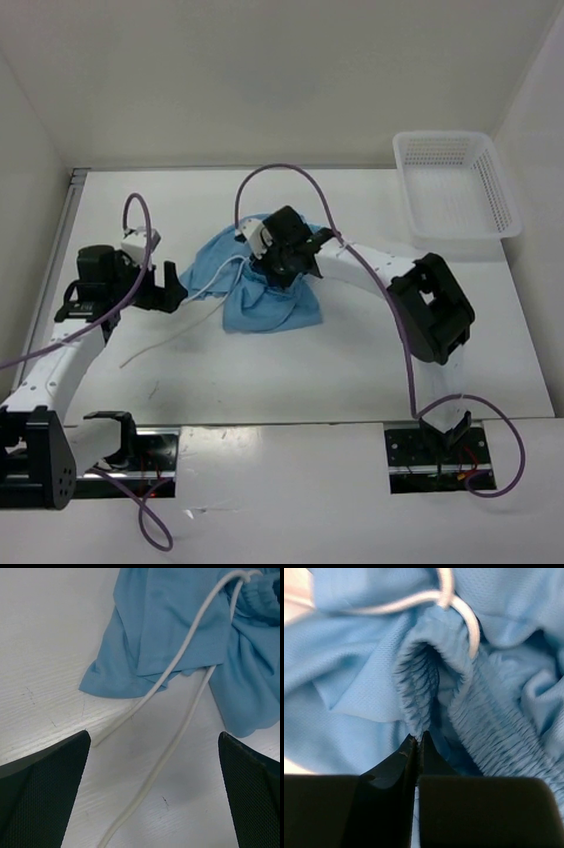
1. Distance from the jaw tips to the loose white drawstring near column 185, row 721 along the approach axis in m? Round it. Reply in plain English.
0.08 metres ahead.
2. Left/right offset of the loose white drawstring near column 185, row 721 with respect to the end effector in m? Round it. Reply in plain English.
My estimate is 0.03 metres right.
